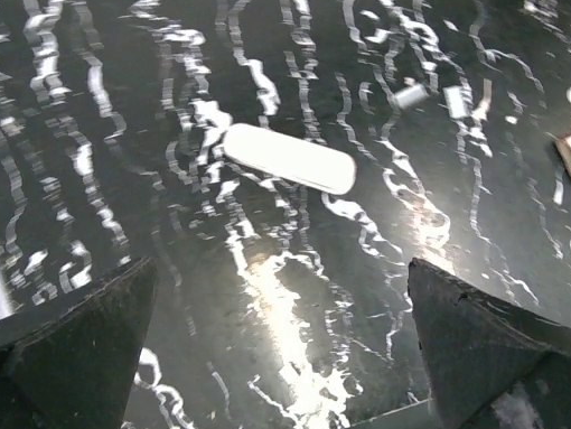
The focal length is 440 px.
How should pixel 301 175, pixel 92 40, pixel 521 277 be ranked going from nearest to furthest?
pixel 301 175, pixel 521 277, pixel 92 40

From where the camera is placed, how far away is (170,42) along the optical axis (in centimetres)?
39.2

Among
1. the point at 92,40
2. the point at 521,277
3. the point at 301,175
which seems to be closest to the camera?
the point at 301,175

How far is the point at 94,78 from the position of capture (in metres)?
0.40

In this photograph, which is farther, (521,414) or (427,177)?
(427,177)

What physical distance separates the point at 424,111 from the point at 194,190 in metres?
0.21

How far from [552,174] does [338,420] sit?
27.5cm

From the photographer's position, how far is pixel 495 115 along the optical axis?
36.6 centimetres

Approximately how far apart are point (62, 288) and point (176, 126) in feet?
0.59

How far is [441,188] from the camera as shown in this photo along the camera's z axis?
36.9 cm

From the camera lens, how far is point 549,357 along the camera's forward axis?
0.07 m

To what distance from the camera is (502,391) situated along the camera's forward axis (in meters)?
0.09

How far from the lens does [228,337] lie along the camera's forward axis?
1.256 ft

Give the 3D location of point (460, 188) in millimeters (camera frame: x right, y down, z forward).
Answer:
(148, -22, 367)

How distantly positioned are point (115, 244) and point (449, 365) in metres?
0.34

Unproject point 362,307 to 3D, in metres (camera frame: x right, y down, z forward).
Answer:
(0.065, 0.079, 0.373)

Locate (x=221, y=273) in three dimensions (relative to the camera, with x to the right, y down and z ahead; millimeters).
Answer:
(-57, 52, 384)

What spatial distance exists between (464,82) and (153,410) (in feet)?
1.29

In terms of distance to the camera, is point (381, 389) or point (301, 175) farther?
point (381, 389)

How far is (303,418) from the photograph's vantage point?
0.38 metres

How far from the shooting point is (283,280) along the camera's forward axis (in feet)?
1.25

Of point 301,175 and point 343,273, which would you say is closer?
point 301,175

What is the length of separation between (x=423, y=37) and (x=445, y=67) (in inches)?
1.26
